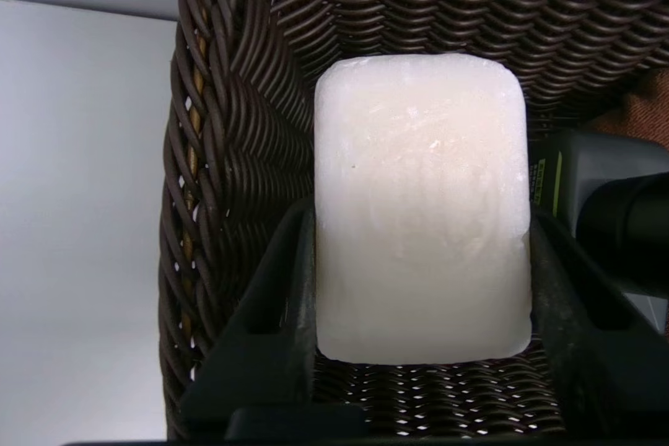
the white waxy rounded block span:
0.089 metres
the white waxy rounded block physical width:
0.062 metres
the white waxy rounded block camera distance:
0.112 metres
